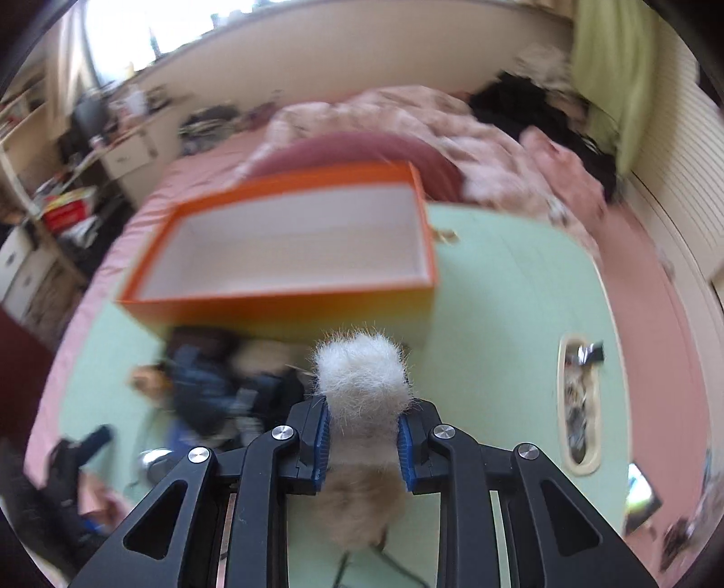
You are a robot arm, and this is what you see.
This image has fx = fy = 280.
**Question:** What's the range from the camera to the orange box at column 290, row 253? Roughly is fine. Reply in plain English.
**Answer:** 25 centimeters.

**Question:** Pixel column 442, row 87 vs pixel column 348, row 441: how much deeper into the scene is the first? Roughly is fine. Reply in plain English.
**Answer:** Close to 77 centimeters.

**Question:** Find the worktop. Give the pixel, then the depth in centimeters.
**Answer:** column 507, row 281, 21 centimeters

**Question:** How far into the scene is pixel column 288, row 431, counting from the camera? Roughly is fine. Reply in plain English.
**Answer:** Approximately 8 centimeters.

